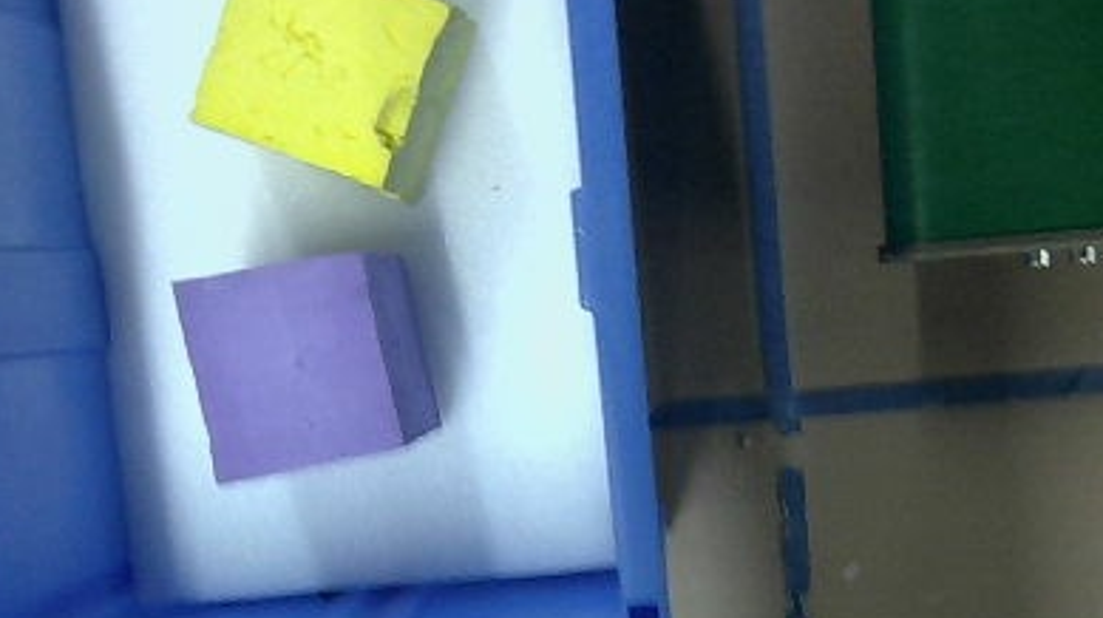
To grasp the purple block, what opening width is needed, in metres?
0.072 m
